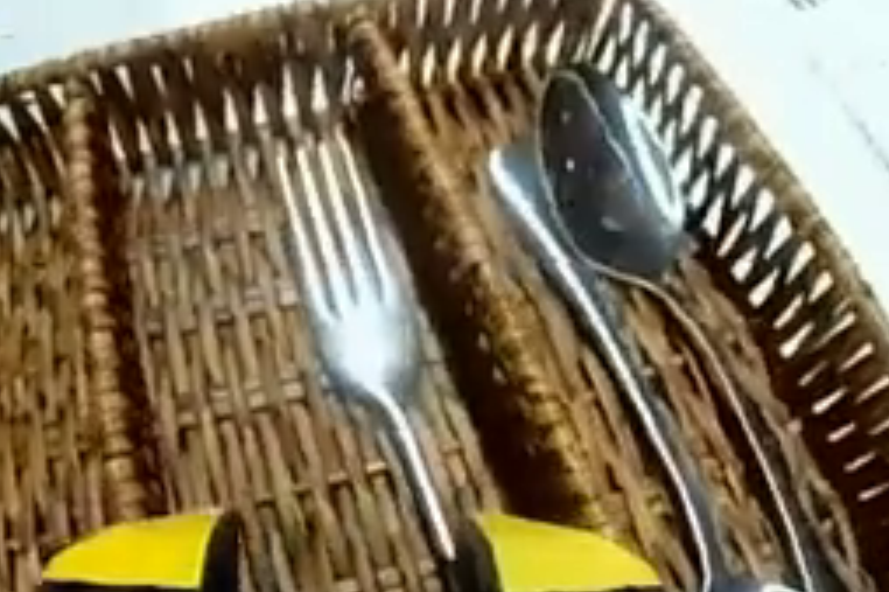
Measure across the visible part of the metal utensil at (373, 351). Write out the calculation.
True size ~ 2.3 cm
Edges: (328, 366), (418, 338)
Apparent size = sqrt((418 - 328)**2 + (366 - 338)**2) = 94 px
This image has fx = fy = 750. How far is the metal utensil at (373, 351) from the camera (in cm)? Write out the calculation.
Distance = focal length * true size / apparent size = 750 * 2.3 / 94 = 18.4 cm
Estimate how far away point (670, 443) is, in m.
0.161
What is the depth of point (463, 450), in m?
0.167
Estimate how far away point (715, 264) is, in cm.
19.0
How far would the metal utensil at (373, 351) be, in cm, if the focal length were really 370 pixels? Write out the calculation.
Distance = focal length * true size / apparent size = 370 * 2.3 / 94 = 9.1 cm
